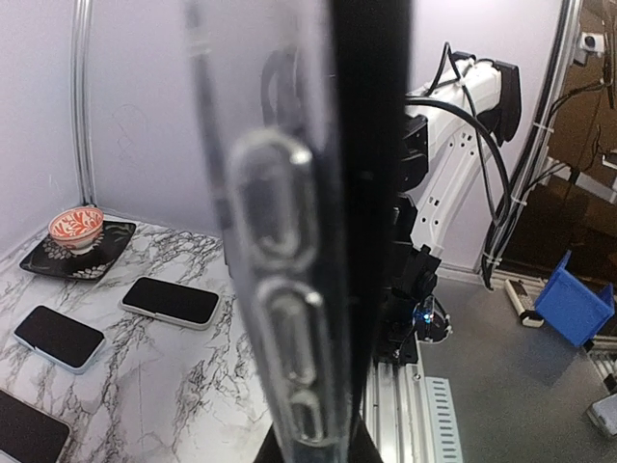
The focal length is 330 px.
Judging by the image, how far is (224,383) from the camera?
0.366 metres

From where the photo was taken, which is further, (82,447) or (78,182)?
(78,182)

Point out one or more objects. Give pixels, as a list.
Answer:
- clear case (280, 289)

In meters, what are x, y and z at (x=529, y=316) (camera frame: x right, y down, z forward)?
(0.436, 0.159, 0.549)

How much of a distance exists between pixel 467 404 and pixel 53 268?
2.313ft

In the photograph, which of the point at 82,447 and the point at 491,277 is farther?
the point at 491,277

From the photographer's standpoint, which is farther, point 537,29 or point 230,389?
point 537,29

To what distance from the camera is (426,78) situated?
0.522 meters

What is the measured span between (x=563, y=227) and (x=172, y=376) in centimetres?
293.2

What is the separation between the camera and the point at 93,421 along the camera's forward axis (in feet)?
0.894

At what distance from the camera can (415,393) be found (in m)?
0.395

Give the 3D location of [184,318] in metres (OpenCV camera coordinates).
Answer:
(-0.186, 0.115, 0.431)

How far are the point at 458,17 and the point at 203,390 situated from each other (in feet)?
2.337

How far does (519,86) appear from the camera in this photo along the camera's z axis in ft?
1.108

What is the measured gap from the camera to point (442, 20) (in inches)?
18.34

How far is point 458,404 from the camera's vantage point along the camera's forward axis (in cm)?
38.2

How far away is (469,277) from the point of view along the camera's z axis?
67.3 cm

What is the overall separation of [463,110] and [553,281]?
0.436 meters
